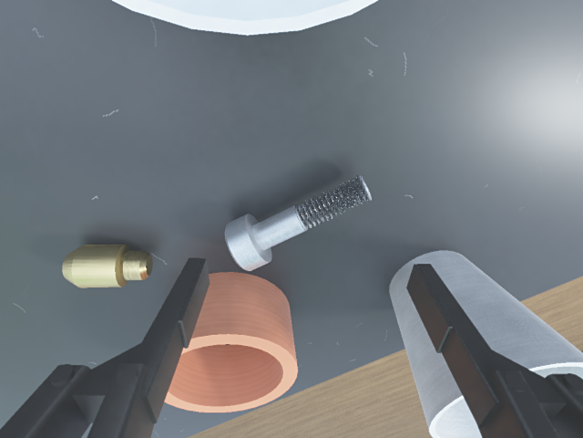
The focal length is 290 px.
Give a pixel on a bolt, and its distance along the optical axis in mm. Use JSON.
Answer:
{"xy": [288, 224], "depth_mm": 158}

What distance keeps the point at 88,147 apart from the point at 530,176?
0.252 metres

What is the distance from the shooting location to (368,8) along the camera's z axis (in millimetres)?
125

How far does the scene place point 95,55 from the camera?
123mm

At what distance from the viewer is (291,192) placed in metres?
0.172

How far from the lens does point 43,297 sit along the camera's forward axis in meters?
0.196

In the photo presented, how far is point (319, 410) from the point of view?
189.9 centimetres

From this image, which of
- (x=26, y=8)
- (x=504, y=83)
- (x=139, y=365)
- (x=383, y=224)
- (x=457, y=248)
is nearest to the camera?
(x=139, y=365)

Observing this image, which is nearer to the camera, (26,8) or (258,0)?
(258,0)

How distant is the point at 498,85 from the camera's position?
150 mm

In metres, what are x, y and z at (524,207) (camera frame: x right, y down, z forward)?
(0.157, -0.008, 0.199)

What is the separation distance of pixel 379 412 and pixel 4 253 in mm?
2402

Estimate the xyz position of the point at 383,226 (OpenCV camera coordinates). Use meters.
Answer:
(0.061, 0.005, 0.195)

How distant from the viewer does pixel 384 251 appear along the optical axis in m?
0.208

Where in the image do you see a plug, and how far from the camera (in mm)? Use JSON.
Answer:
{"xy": [106, 265], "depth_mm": 161}

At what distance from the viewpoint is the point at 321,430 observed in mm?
2089

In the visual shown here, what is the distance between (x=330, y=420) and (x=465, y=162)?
2.314 meters

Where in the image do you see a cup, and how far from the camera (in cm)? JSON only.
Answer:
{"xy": [495, 325], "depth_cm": 15.2}

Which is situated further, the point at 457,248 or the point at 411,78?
the point at 457,248

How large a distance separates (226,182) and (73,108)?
0.248 feet
